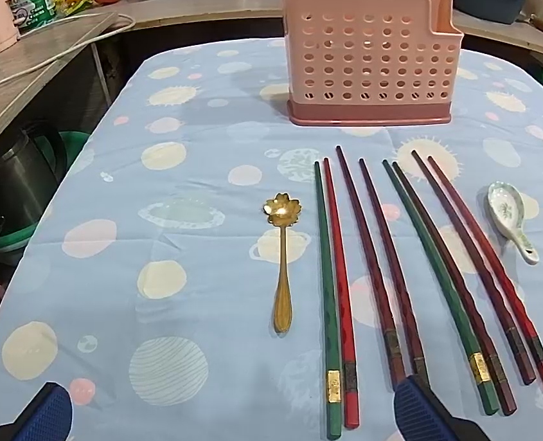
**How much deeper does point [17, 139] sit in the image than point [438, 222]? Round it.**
25 cm

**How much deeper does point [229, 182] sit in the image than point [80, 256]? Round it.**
6 cm

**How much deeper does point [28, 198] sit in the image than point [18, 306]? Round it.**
33 cm

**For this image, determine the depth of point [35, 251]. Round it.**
29 cm

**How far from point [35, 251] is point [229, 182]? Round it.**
18 cm

